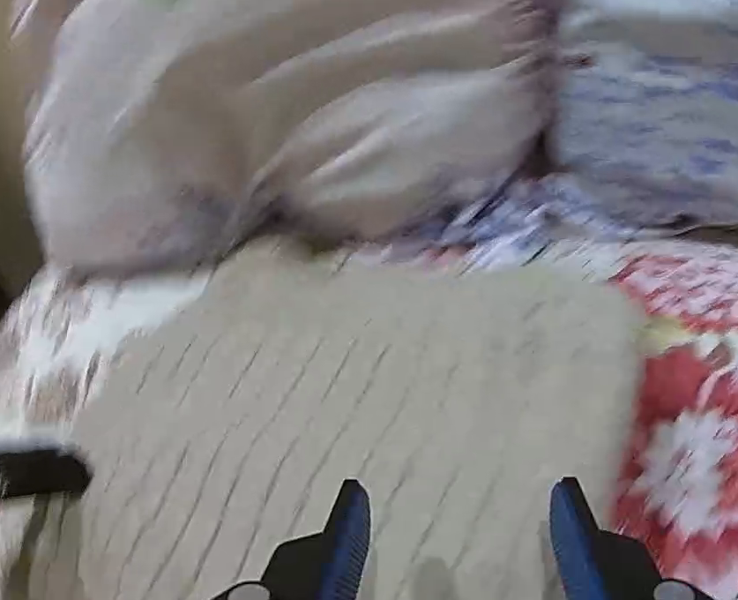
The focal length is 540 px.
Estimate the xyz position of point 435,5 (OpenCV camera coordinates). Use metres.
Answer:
(0.031, -0.167, 0.275)

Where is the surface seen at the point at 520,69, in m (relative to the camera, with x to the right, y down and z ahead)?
(0.083, -0.137, 0.291)

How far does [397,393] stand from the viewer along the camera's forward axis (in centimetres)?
19.7

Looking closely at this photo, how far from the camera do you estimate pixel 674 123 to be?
243 mm

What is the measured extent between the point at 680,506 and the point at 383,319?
0.143 m

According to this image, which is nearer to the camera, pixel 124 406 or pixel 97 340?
pixel 124 406

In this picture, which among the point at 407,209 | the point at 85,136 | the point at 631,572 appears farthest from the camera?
the point at 85,136

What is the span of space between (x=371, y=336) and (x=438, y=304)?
31 millimetres

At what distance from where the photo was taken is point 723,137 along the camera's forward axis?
23.0 cm

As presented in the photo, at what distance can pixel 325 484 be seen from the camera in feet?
0.576

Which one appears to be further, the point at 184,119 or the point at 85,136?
the point at 85,136

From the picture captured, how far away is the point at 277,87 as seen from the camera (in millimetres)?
319

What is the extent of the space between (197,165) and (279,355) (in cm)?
20.2

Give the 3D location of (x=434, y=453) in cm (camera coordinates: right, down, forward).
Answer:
(2.1, 5.0, 17.2)

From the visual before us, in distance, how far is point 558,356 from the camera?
18.6cm

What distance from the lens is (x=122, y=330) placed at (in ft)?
1.367

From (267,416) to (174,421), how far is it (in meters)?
0.045

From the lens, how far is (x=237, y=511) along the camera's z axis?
0.178 meters

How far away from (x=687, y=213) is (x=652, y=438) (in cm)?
14.4

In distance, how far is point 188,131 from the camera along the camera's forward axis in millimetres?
350

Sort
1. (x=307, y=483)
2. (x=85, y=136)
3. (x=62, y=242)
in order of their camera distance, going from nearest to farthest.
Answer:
(x=307, y=483) → (x=85, y=136) → (x=62, y=242)

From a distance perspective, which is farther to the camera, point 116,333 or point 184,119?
point 116,333

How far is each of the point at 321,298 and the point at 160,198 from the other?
209 mm
